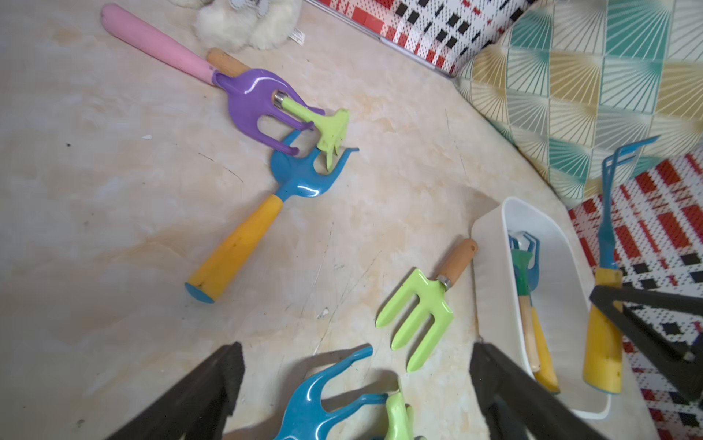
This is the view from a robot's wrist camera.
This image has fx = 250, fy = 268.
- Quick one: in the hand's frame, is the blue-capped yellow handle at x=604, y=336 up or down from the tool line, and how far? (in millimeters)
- down by 102 millimeters
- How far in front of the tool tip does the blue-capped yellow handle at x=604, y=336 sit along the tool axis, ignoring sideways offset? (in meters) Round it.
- around 0.09 meters
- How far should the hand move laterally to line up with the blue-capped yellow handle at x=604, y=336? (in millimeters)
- right by 224 millimeters
